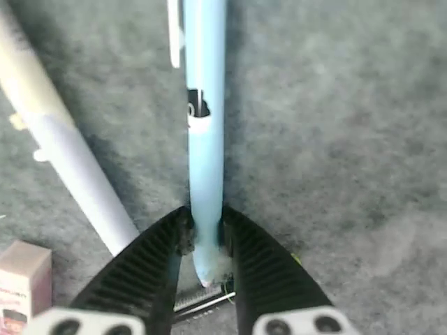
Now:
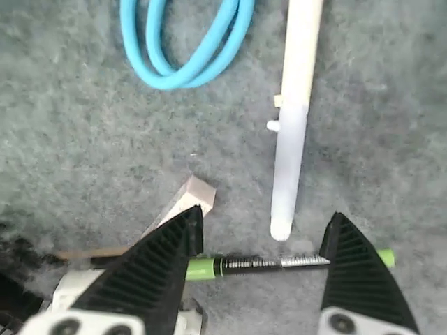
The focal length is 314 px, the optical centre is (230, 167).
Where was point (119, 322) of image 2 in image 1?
on the gripper
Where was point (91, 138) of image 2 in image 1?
out of view
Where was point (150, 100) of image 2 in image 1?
out of view
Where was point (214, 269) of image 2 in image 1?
out of view
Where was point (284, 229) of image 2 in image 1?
hidden
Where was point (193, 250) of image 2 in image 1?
on the gripper
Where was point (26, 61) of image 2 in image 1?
out of view
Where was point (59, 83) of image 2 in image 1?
out of view
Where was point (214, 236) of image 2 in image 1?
hidden
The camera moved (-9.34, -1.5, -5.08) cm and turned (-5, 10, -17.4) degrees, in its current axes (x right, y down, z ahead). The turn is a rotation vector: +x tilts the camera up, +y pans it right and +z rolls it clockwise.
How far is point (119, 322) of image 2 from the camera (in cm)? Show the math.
Same point in image 1: it moves with the camera, so can't triangulate
Depth ≈ 7.2 cm
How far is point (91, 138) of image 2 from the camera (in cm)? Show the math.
Same point in image 1: out of view, so can't triangulate
Depth ≈ 15.9 cm
